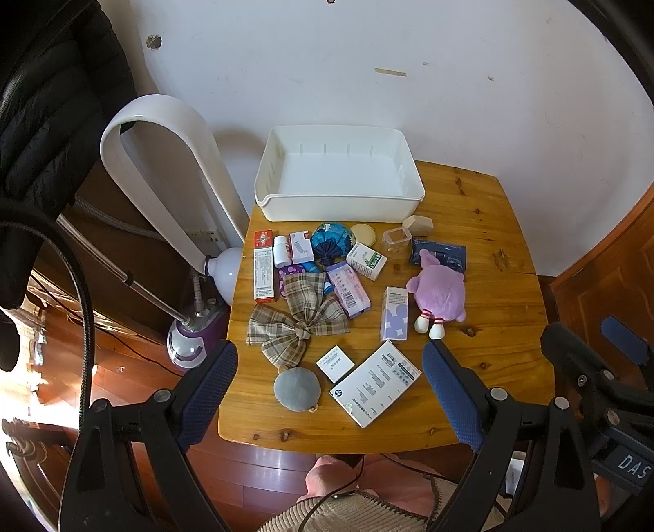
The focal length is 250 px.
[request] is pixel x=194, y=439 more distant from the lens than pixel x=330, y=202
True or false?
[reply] False.
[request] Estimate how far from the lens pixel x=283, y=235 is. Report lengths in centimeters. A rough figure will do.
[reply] 43
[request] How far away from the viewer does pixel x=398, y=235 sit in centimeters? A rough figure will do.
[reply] 44
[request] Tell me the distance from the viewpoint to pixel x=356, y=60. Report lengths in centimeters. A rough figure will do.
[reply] 35
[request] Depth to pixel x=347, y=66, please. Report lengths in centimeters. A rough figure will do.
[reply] 36
